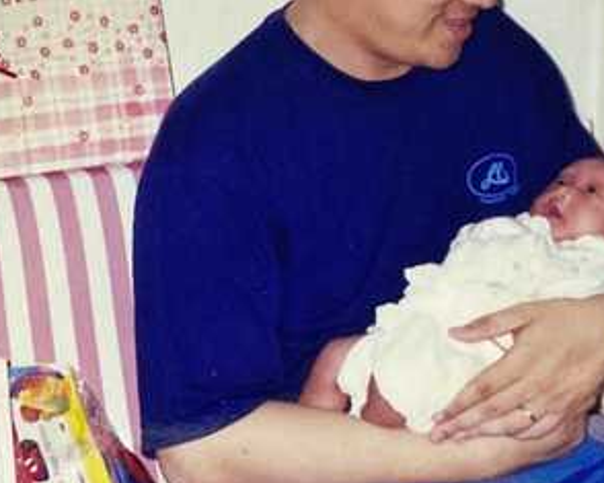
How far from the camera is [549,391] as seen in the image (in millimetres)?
1345

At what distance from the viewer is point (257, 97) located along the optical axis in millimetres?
1424

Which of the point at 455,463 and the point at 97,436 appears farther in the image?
the point at 97,436

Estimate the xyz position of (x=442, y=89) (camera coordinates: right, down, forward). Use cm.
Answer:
(15, -17, 152)

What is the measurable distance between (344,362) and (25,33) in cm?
65

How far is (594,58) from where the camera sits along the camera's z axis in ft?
7.36

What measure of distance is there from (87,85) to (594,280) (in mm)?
715

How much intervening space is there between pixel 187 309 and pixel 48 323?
36 cm

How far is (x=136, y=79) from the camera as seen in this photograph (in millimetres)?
1825

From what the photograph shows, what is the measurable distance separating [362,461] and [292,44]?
0.44m

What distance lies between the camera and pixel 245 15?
6.37ft

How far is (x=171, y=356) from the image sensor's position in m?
1.34

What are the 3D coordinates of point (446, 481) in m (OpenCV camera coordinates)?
(0.14, 0.23, 1.33)

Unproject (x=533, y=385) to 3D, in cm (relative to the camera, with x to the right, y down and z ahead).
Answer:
(22, 14, 134)

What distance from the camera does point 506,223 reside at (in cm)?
146

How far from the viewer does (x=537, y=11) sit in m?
2.18

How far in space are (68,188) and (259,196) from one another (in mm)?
378

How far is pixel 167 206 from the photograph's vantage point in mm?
1366

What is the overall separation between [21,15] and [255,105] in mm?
473
